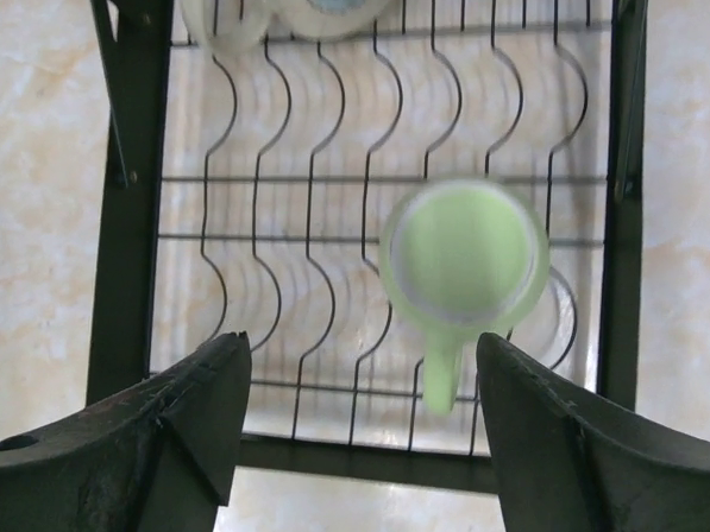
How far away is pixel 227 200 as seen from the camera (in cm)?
35.7

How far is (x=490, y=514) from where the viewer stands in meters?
0.310

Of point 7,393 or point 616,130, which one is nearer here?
point 616,130

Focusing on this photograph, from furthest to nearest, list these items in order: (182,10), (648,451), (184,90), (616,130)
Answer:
(184,90), (182,10), (616,130), (648,451)

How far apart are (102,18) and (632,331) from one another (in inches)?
12.30

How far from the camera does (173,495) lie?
0.090 m

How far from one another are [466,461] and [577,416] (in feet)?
0.798

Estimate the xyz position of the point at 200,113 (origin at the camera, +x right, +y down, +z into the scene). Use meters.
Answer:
(-0.108, -0.107, 0.364)

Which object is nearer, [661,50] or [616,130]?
[616,130]

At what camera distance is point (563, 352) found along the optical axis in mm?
305

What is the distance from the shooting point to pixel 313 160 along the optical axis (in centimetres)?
34.4

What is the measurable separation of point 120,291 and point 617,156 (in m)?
0.292

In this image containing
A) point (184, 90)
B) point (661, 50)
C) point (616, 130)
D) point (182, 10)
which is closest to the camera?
point (616, 130)

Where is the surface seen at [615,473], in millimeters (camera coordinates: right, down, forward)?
(33, 26, 63)

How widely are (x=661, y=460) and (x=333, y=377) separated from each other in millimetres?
285

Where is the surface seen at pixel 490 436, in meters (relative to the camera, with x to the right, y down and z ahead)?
(0.035, 0.043, 0.129)

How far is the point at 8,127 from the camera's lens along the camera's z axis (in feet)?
1.307

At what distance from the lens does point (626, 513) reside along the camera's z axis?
0.198ft

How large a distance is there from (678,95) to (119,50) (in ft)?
1.066

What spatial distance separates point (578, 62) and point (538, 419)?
0.938 feet

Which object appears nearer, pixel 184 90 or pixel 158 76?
pixel 158 76

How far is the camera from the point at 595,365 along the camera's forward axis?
30.1 centimetres

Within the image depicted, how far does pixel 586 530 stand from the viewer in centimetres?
7.1
